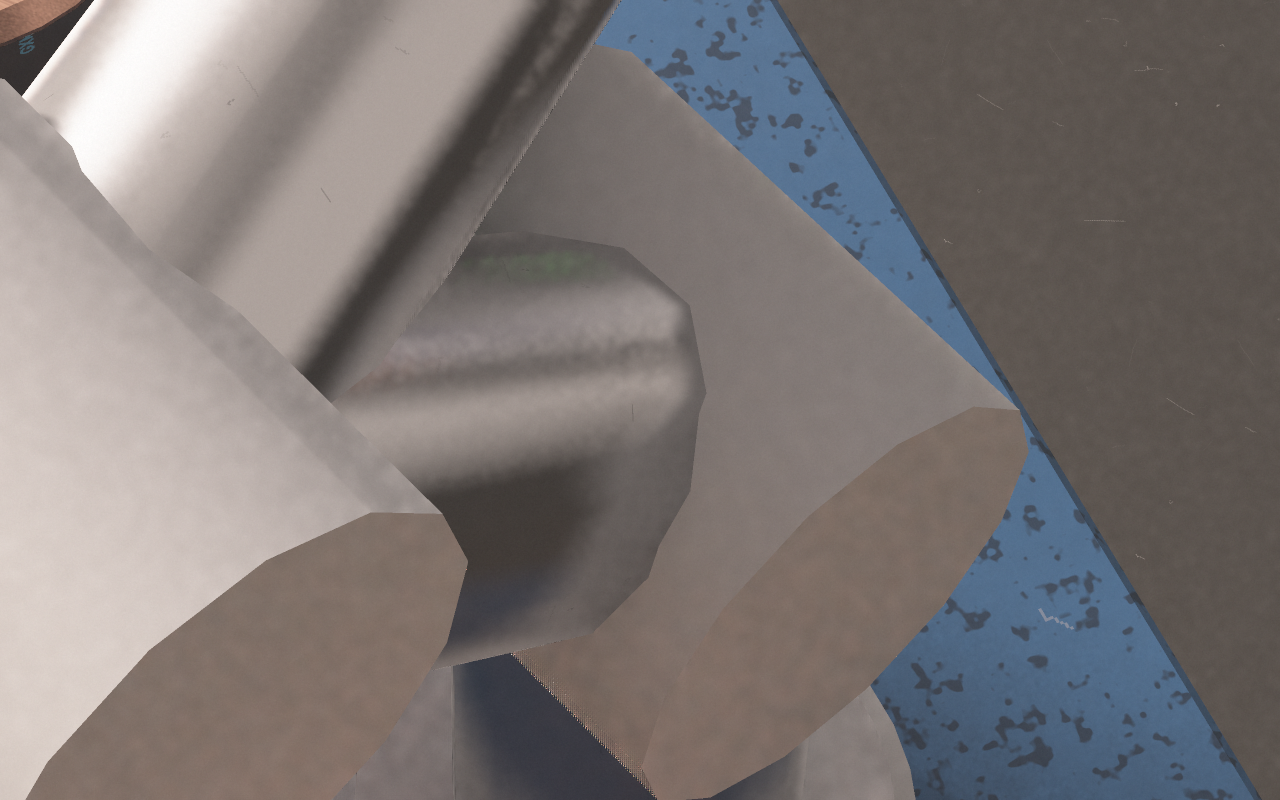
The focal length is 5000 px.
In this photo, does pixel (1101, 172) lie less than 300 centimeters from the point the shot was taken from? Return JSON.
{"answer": true}
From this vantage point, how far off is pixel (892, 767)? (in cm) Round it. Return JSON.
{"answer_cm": 82}
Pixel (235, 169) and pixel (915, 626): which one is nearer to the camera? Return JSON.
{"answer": "pixel (235, 169)"}
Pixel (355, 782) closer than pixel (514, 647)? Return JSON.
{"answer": false}
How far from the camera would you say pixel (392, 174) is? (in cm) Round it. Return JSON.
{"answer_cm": 61}
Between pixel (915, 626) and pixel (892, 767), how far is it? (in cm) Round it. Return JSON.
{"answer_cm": 10}
